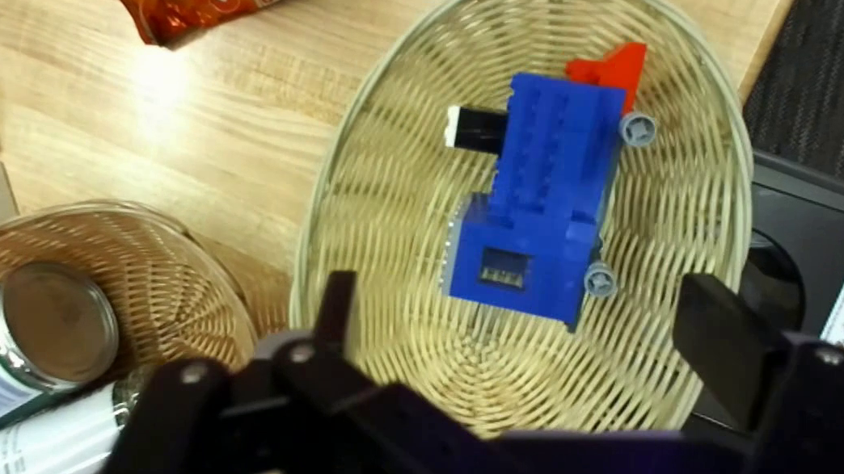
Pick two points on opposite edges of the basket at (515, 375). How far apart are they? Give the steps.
True size ≈ 15.8 cm
Edges: (340, 129), (740, 275)
Size in the image = √((740 - 340)² + (275 - 129)²) = 426 px
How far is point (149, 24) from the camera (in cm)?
28.8
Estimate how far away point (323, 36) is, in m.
0.290
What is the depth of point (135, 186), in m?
0.320
